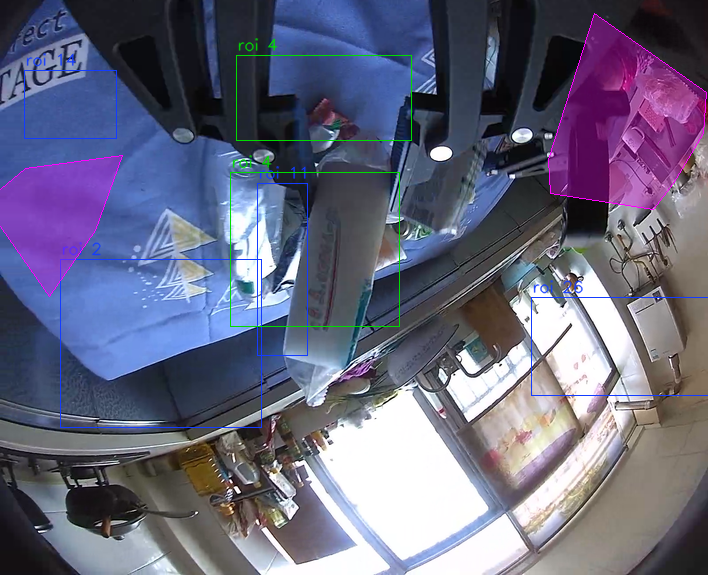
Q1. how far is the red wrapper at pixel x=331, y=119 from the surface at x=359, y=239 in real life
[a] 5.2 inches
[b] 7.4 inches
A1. [b]

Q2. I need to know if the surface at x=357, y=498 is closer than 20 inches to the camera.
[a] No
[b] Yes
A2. [a]

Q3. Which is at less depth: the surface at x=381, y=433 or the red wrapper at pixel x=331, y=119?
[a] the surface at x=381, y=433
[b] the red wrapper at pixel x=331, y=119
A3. [b]

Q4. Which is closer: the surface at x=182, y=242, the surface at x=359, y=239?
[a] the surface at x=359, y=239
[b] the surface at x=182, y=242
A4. [a]

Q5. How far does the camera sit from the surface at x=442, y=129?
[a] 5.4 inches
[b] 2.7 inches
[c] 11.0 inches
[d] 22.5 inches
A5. [b]

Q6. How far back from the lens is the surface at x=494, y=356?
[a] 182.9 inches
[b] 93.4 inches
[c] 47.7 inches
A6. [c]

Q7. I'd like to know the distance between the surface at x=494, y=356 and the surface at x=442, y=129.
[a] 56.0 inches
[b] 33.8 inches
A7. [a]

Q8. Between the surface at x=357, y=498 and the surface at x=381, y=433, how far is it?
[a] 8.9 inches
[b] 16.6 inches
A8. [b]

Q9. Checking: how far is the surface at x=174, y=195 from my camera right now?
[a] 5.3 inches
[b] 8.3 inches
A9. [b]

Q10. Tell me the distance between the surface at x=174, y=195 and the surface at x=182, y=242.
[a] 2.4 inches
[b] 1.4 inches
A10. [a]

